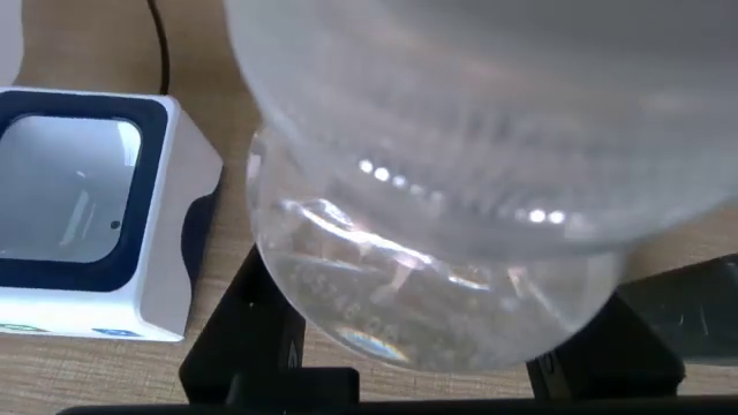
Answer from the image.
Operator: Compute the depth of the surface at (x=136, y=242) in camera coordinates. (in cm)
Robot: 16.5cm.
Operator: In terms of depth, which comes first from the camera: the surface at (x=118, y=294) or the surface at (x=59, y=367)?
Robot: The surface at (x=118, y=294).
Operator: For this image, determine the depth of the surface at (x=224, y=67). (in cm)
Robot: 27.0cm.
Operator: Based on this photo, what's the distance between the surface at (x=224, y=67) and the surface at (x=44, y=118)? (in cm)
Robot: 12.4cm.
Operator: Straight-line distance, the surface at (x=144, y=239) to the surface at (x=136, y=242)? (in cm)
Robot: 0.4cm.
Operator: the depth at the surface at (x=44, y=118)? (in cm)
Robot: 17.0cm.
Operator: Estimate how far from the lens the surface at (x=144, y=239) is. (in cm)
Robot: 16.6cm.
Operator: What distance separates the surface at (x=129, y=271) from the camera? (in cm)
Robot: 16.1cm.
